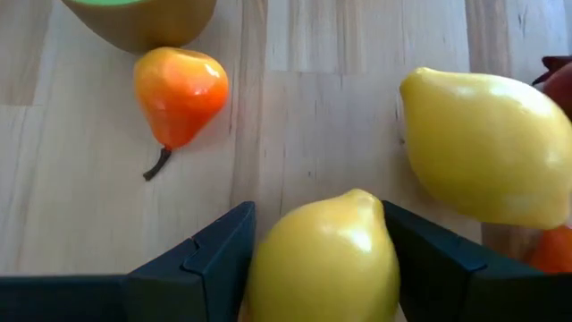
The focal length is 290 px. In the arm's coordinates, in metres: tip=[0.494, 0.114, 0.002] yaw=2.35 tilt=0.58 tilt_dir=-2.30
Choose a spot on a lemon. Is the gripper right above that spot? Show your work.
Lemon: at (323, 259)
Going straight down, the gripper lands at: (319, 210)
Offset right in the picture ≈ -0.002 m
Offset up in the picture ≈ -0.013 m
Picture right, in the arm's axes = (cos(yaw), sin(yaw)) = (cos(2.35), sin(2.35)) = (-0.703, 0.711)
Picture up, in the arm's axes = (-sin(yaw), cos(yaw)) = (-0.711, -0.703)
Move = offset right * picture right + offset up * picture up = -0.002 * (-0.703, 0.711) + (-0.013) * (-0.711, -0.703) = (0.011, 0.008) m
Target = tip + move = (0.494, 0.114) + (0.011, 0.008) = (0.505, 0.122) m
Length of the move = sqrt(0.011^2 + 0.008^2) = 0.014 m
Lined up (within 0.02 m)? 0.014 < 0.02, so yes
